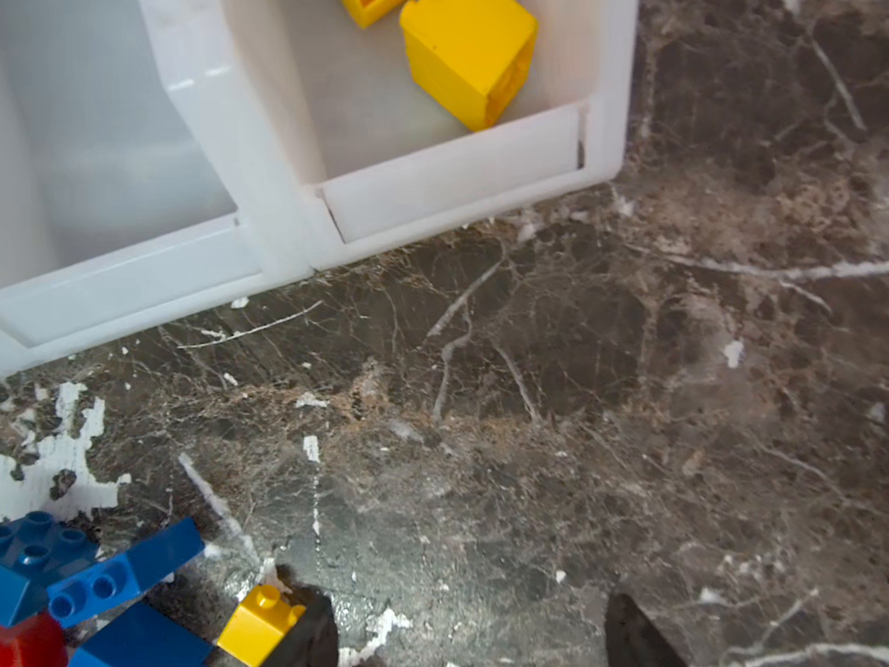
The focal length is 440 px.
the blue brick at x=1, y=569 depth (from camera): 16.5 cm
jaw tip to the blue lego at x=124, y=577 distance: 14.1 cm
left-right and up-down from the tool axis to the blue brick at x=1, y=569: Left 17.6 cm; down 4.9 cm
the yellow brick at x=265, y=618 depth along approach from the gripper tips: 5.7 cm
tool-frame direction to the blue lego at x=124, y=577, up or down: Down
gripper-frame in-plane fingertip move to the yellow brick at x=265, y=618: Left 8.5 cm; down 7.9 cm
